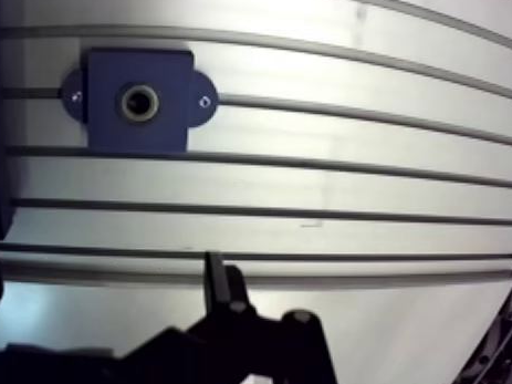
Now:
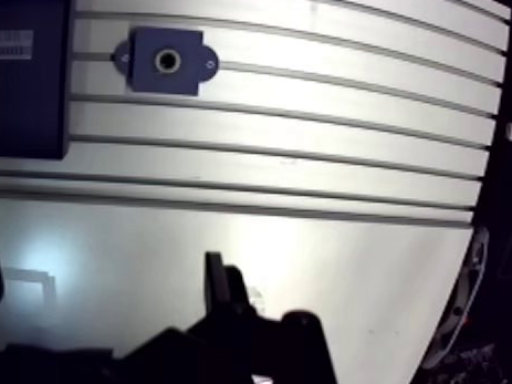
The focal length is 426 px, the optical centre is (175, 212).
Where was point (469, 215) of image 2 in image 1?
out of view
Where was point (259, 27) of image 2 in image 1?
[278, 40]
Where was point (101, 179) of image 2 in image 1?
[61, 250]
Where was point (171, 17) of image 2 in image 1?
[144, 29]
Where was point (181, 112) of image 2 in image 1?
[164, 167]
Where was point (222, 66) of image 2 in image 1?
[223, 101]
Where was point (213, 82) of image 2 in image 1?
[210, 124]
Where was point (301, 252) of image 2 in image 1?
hidden
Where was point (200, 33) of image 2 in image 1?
[189, 54]
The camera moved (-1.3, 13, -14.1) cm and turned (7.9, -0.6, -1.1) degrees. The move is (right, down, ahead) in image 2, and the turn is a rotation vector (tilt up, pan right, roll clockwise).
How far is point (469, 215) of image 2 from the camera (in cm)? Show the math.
Match in image 1: out of view, so can't triangulate
Depth ≈ 55.7 cm
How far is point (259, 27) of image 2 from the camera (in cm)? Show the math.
Match in image 1: (278, 40)
Lens distortion: too large to triangulate
Depth ≈ 46.2 cm
